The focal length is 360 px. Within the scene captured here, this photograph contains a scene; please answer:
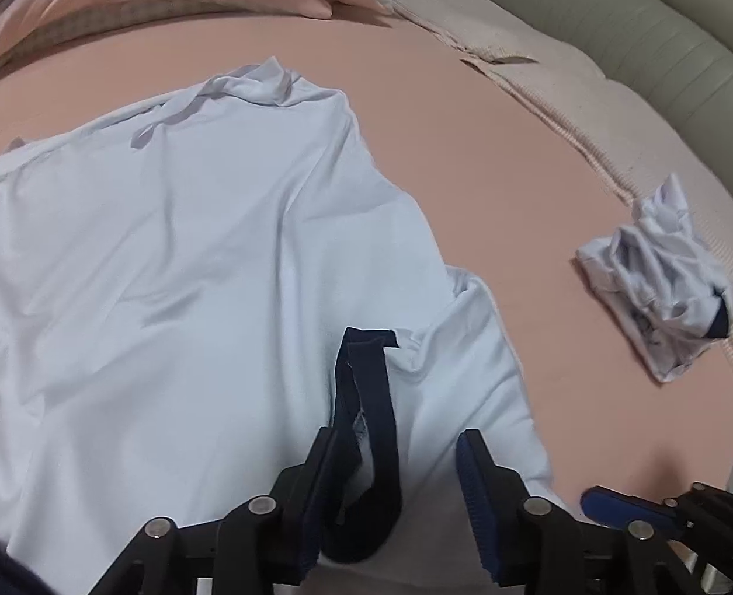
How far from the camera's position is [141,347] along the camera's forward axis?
125 mm

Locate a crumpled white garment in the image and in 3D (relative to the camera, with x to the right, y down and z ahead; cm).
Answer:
(654, 289), at (18.1, -1.1, 17.3)

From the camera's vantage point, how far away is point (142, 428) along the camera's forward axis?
0.11 meters

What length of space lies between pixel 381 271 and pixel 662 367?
0.680 feet

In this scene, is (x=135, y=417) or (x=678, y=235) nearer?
(x=135, y=417)

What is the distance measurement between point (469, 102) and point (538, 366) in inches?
13.22

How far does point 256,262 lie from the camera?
0.15 metres

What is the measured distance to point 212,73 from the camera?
0.927 feet

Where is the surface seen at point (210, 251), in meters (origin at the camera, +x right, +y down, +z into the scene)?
(-0.075, -0.024, 0.161)

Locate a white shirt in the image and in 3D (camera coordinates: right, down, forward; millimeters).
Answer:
(169, 266), at (-95, -17, 154)

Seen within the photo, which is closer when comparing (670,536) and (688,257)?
(670,536)

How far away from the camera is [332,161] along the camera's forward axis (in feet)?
0.70

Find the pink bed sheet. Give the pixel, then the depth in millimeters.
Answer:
(461, 177), 261 millimeters

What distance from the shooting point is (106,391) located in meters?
0.11

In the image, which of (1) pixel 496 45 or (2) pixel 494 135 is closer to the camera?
(2) pixel 494 135

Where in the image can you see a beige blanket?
(607, 108)

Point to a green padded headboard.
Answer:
(695, 62)

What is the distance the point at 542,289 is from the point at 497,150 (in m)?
0.17

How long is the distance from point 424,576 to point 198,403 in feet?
0.33

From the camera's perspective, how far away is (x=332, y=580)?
3.57 inches

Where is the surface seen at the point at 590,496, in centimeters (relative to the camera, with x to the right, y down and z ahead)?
(11.2, 9.7, 13.3)

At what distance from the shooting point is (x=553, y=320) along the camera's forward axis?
0.20 meters
